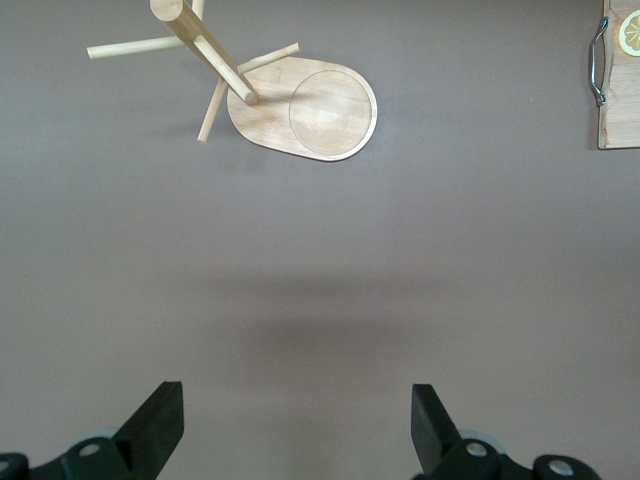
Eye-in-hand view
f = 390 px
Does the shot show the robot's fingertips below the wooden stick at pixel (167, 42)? yes
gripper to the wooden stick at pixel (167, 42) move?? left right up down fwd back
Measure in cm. 12.6cm left, 22.3cm up and 19.2cm forward
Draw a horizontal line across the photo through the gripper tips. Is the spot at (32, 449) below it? yes
